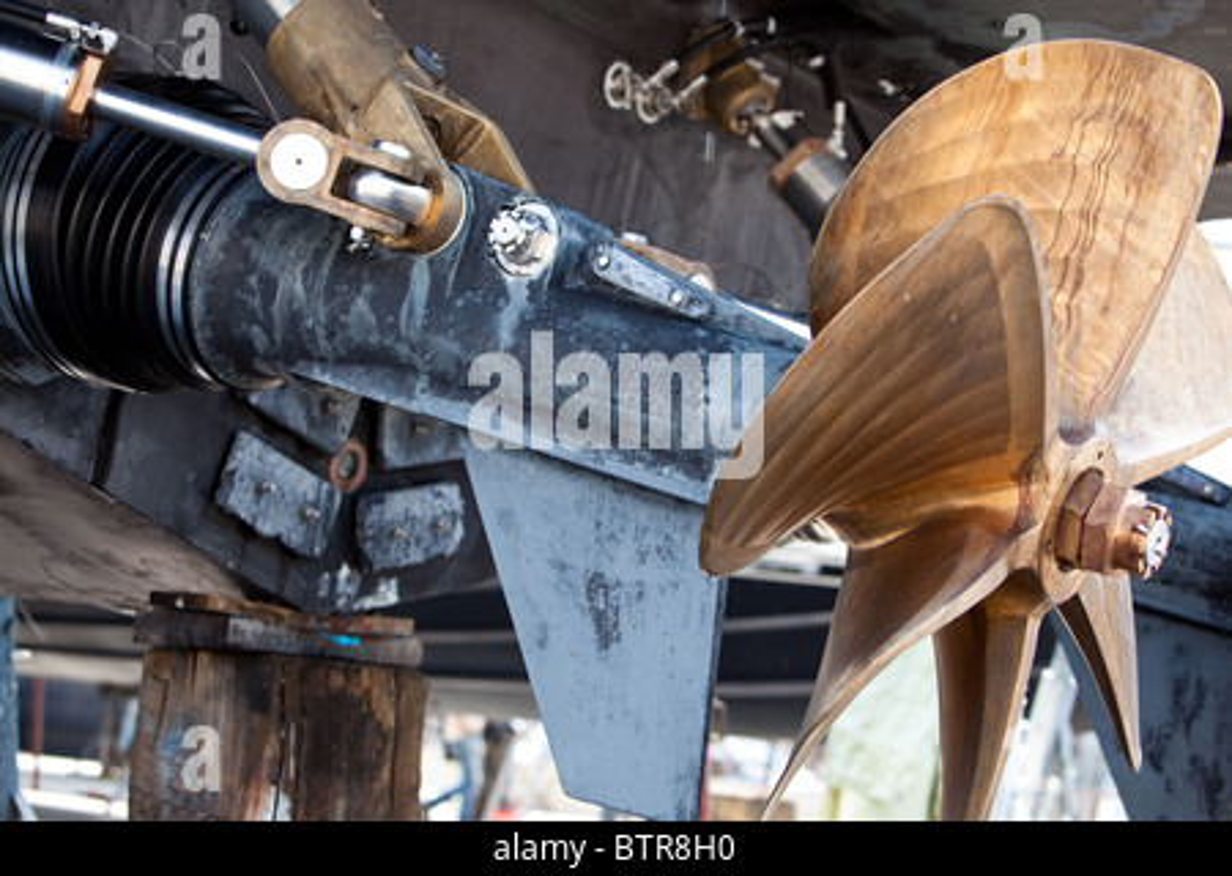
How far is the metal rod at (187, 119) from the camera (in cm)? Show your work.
Endpoints: (92, 96), (258, 150)
Real size ≈ 23.4 cm
Size in pixels = √((258 - 92)² + (150 - 96)²) = 175 px
Focal length ≈ 1600 px
Distance = focal length × real size / size in pixels = 1600 × 23.4 / 175 = 213.9 cm
